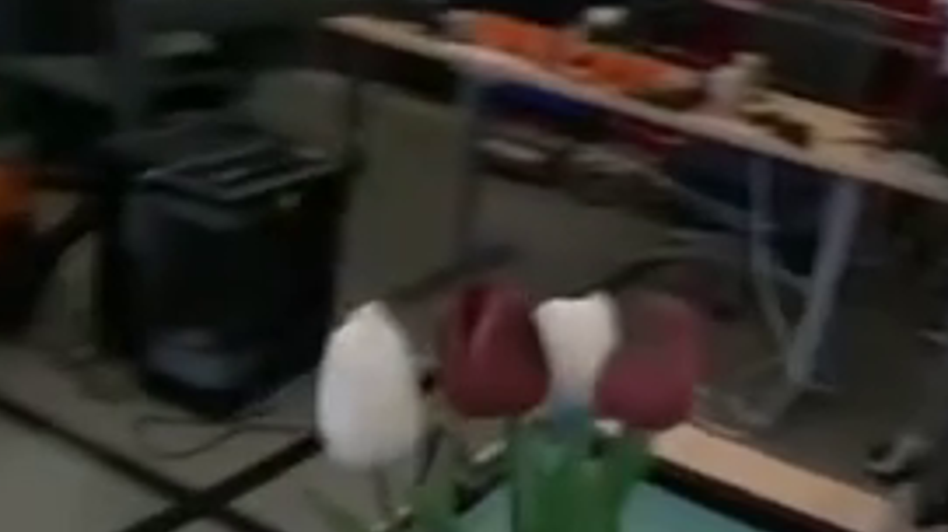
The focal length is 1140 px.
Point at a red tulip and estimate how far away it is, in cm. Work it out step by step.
Pixel: (491, 337)
Opposite edges: (493, 281), (493, 414)
Size in pixels = 414 − 281 = 133 px
Physical size ≈ 4.3 cm
Distance from the camera = focal length × physical size ÷ size in pixels = 1140 × 4.3 ÷ 133 = 36.9 cm
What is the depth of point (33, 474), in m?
2.275
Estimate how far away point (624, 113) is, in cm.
303.9
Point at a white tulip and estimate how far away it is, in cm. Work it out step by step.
Pixel: (365, 379)
Opposite edges: (369, 306), (369, 467)
Size in pixels = 467 − 306 = 161 px
Physical size ≈ 4.9 cm
Distance from the camera = focal length × physical size ÷ size in pixels = 1140 × 4.9 ÷ 161 = 34.7 cm
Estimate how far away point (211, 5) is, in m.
3.619
